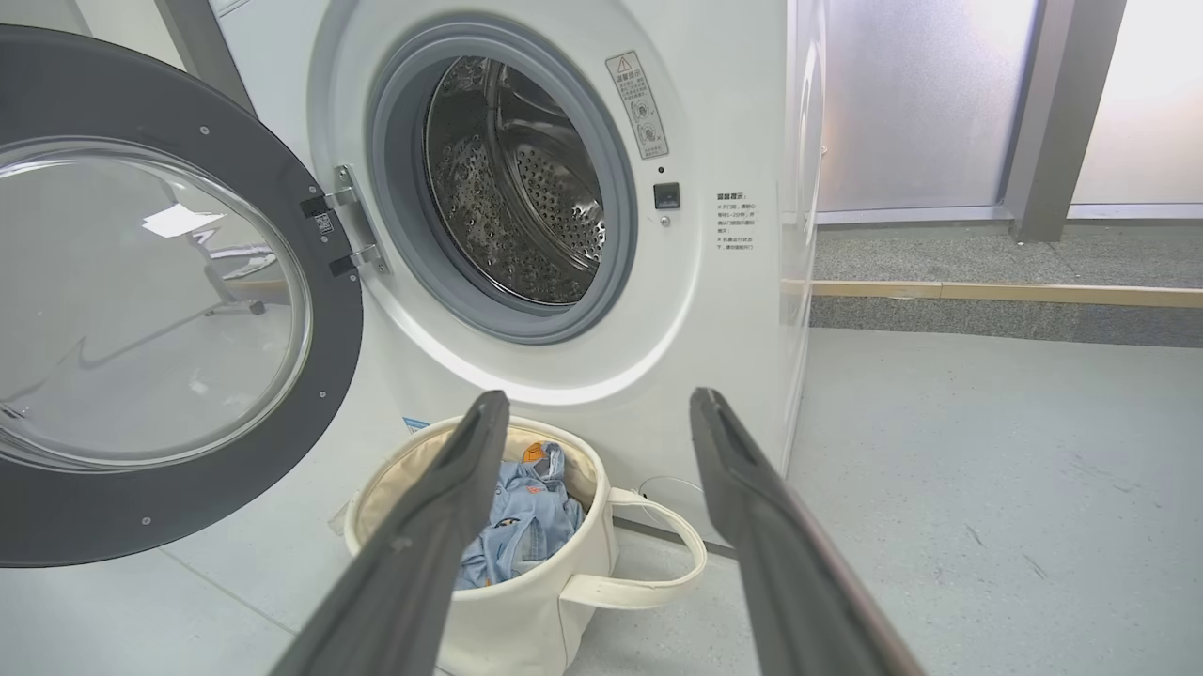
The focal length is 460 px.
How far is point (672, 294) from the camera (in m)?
0.421
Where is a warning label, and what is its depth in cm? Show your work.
Location: (624, 67)
Endpoints: (620, 54), (658, 155)
Span in pixels = sqrt((658 - 620)^2 + (155 - 54)^2) = 108 px
True span ≈ 7.8 cm
Distance = focal length * true span / span in pixels = 460 * 7.8 / 108 = 33.2 cm
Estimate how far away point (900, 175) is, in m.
1.006
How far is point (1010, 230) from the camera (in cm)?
92.5
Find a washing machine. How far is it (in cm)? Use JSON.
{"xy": [507, 186], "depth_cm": 78.0}
